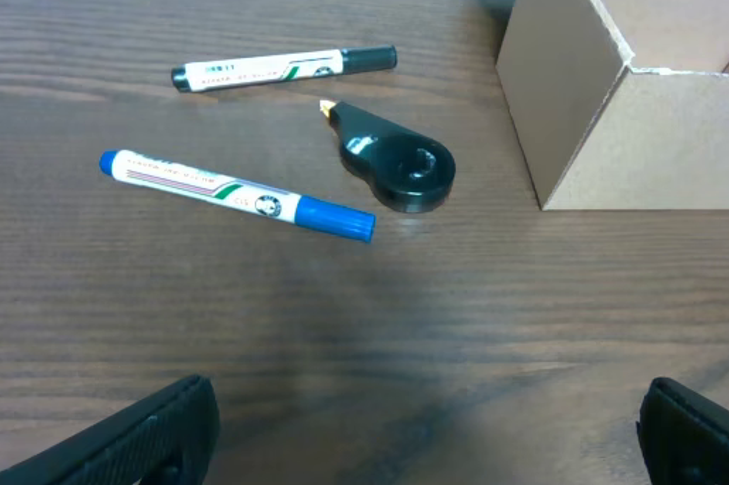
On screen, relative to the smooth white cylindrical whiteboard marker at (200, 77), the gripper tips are lower.
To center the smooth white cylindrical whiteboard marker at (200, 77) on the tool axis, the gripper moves 13 cm to the left and 4 cm up.
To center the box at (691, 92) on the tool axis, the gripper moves 12 cm to the right and 4 cm up.
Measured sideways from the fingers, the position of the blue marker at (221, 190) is 10 cm to the left.
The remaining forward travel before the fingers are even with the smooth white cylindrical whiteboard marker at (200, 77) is 21 cm.
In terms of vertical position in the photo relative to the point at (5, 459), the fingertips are further up.
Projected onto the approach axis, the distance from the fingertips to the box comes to 13 cm.
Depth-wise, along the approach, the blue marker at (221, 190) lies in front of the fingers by 14 cm.
